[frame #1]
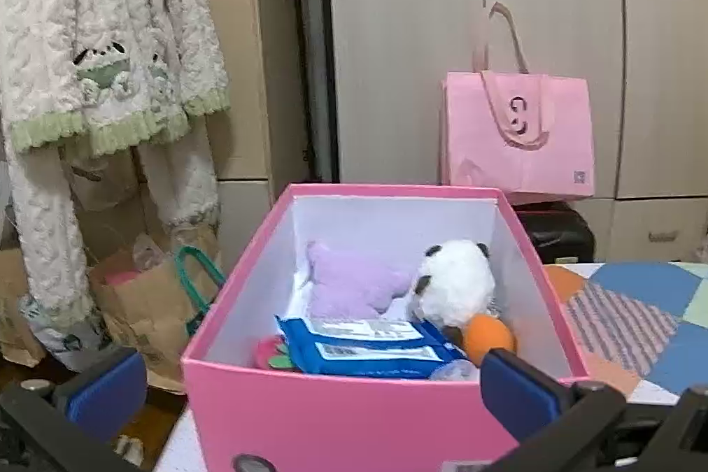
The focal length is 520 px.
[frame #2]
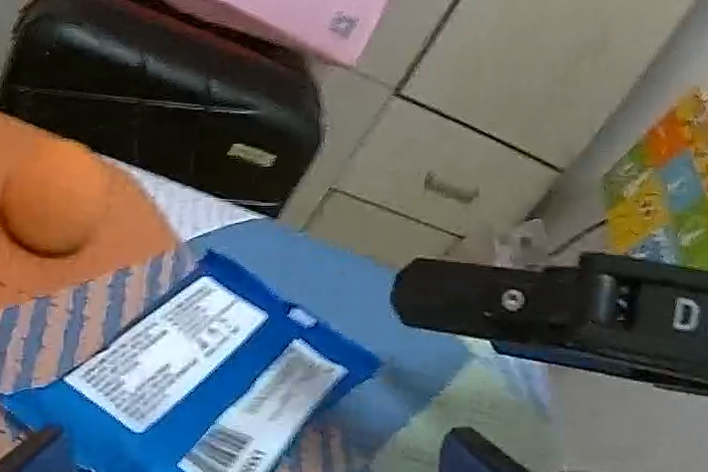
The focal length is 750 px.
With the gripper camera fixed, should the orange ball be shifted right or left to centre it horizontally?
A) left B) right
B

